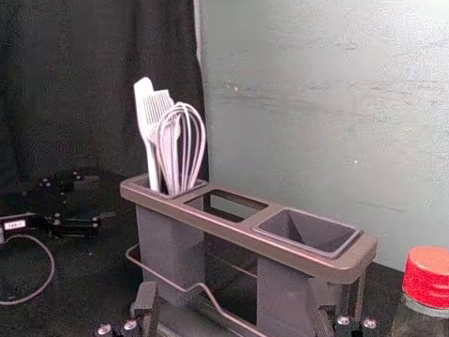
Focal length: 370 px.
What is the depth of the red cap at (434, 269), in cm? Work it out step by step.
Real size ≈ 3.5 cm
Endpoints: (428, 306), (439, 247)
Size in the image = √((439 - 428)² + (306 - 247)²) = 60 px
Depth = focal length × real size / size in the image = 370 × 3.5 / 60 = 21.6 cm
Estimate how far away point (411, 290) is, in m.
0.215
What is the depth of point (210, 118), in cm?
103.5
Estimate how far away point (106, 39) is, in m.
0.888
